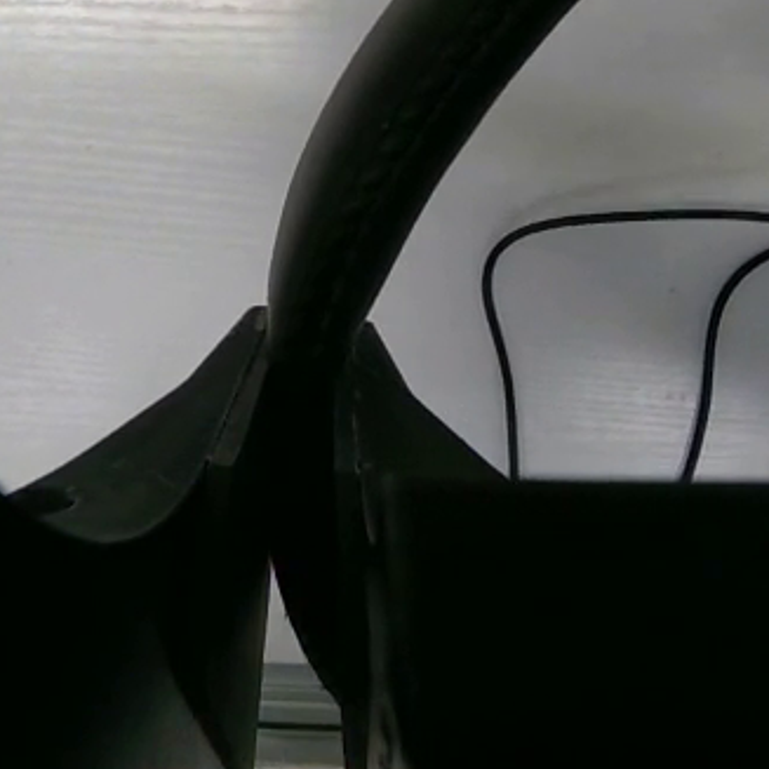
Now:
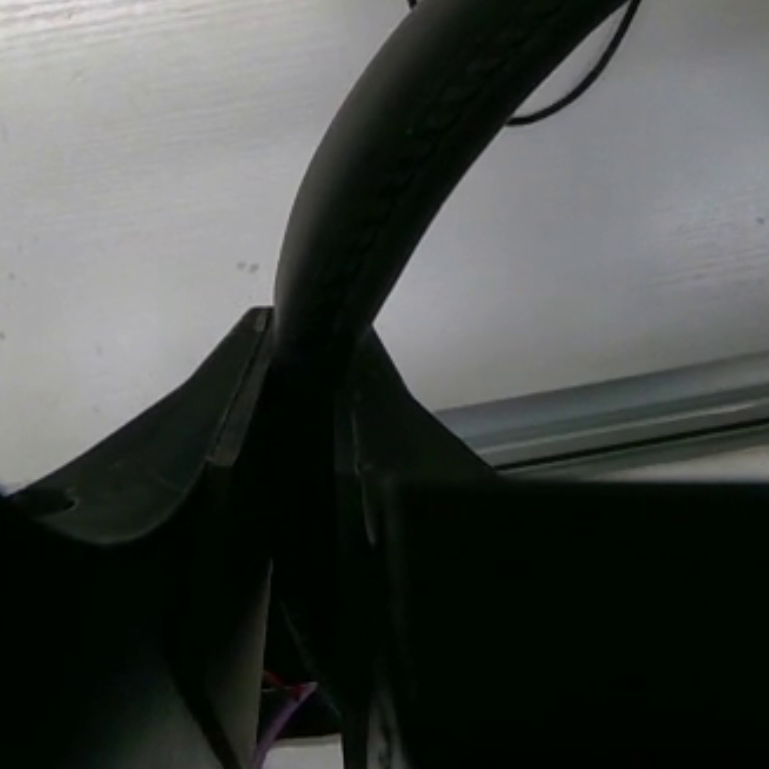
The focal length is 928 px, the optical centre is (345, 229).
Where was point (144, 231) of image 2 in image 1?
[110, 403]
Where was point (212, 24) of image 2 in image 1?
[251, 199]
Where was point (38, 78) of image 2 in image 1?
[33, 207]
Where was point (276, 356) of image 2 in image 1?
on the gripper
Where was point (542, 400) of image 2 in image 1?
hidden
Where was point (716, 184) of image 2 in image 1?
hidden
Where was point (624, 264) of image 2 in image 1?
hidden
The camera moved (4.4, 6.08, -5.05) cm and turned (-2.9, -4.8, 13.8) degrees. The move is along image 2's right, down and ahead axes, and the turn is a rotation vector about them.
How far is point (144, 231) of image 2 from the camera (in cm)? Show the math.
In image 1: (110, 403)
Lens distortion: small
With the camera's turn undone = (110, 403) rotated by (2.9, 4.8, -13.8) degrees = (233, 393)
Shift in y = 393 - 231 = 162 px
Pixels from centre = 393 - 229 = 164 px
Depth = (focal length · move down - pixels from centre · move ahead) / shift = (928 · 6.08 - 164 · (-5.05)) / 162 = (5642.24 - (-828.2)) / 162 = 6470.44 / 162 = 39.9 cm
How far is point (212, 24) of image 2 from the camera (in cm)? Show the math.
In image 1: (251, 199)
Lens distortion: small
With the camera's turn undone = (251, 199) rotated by (2.9, 4.8, -13.8) degrees = (318, 167)
Shift in y = 167 - 24 = 143 px
Pixels from centre = 167 - 229 = -62 px
Depth = (focal length · move down - pixels from centre · move ahead) / shift = (928 · 6.08 - (-62) · (-5.05)) / 143 = (5642.24 - 313.1) / 143 = 5329.14 / 143 = 37.3 cm
